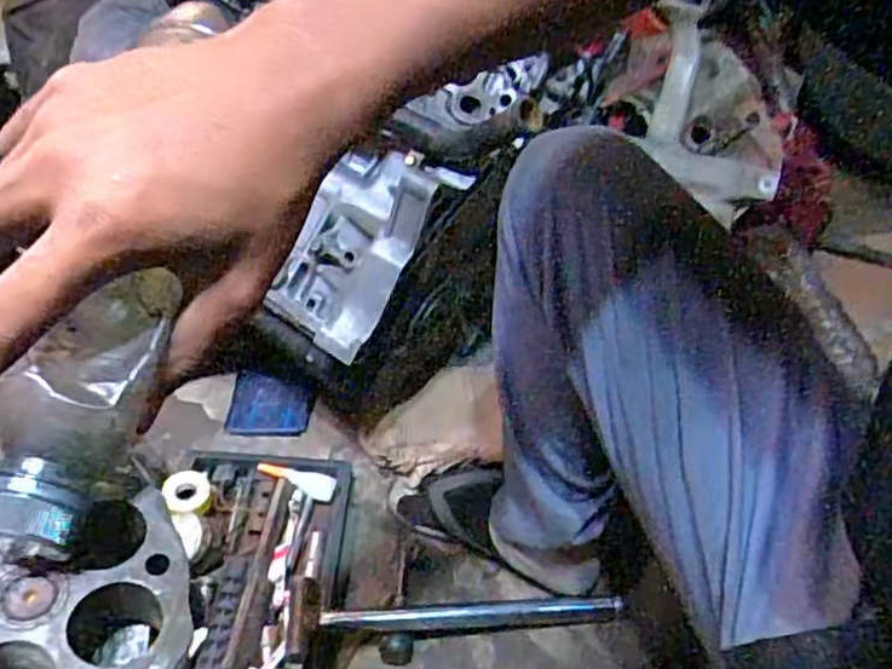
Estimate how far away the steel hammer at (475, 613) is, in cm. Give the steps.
Edges: (287, 631), (620, 598)
True span across the line of sight ≈ 35.5 cm
Span in the image = √((620 - 287)² + (631 - 598)²) = 335 px
Focal length ≈ 730 px
Distance from the camera = focal length × true span / span in the image = 730 × 35.5 / 335 = 77.4 cm
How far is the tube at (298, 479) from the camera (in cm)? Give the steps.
Edges: (257, 466), (335, 492)
True span across the line of sight ≈ 10.2 cm
Span in the image = √((335 - 257)² + (492 - 466)²) = 82 px
Distance from the camera = focal length × true span / span in the image = 730 × 10.2 / 82 = 90.8 cm
